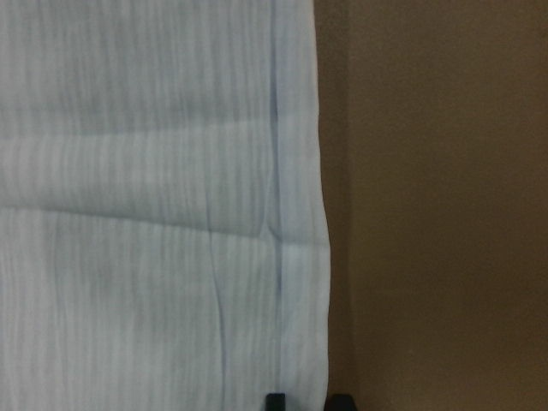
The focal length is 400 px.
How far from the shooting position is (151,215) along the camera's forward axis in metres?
0.149

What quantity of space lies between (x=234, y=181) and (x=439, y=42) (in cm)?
9.1

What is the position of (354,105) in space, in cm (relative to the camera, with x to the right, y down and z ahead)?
(2.9, -3.7, 14.7)

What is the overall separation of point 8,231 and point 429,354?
0.169 m

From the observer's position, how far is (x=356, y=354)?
15.6 cm

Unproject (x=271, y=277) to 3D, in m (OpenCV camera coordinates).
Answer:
(-0.001, 0.028, 0.152)

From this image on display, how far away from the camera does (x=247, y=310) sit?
153 millimetres

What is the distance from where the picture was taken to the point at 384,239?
5.98 inches

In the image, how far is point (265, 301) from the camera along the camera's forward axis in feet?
0.503

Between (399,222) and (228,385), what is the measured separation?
93mm

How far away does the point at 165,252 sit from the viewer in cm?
15.0

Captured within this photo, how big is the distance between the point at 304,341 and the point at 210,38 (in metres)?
0.119

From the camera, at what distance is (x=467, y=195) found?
151 mm

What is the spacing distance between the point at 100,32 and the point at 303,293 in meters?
0.122

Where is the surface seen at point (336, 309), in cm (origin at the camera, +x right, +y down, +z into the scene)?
(2.4, 4.1, 15.5)

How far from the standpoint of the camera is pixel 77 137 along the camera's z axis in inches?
5.75

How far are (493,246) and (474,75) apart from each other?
65mm

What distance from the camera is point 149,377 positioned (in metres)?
0.156
